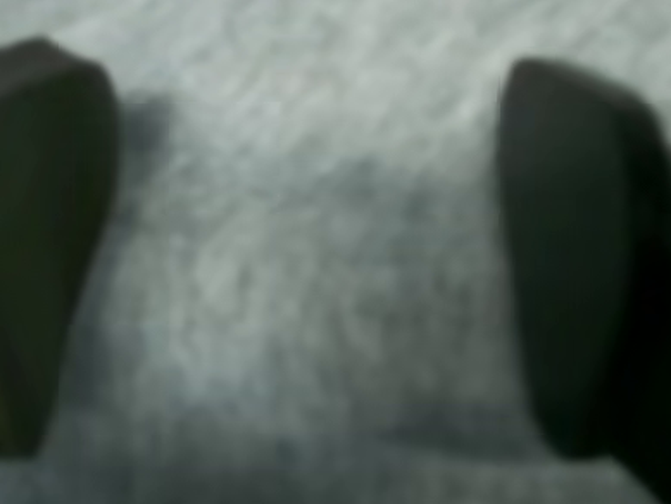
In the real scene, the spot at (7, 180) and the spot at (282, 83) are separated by 44 millimetres, point to point.
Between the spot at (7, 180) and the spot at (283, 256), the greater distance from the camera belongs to the spot at (283, 256).
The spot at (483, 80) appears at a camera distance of 105 millimetres.
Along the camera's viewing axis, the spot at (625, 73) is 100 millimetres out.
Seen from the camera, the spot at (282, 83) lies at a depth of 114 millimetres.
